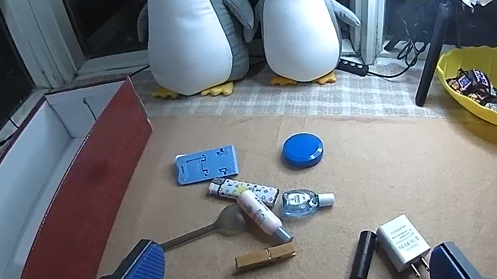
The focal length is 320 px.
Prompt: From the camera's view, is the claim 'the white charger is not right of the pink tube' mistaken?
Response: yes

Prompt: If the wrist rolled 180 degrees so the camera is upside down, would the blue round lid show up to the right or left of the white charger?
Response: right

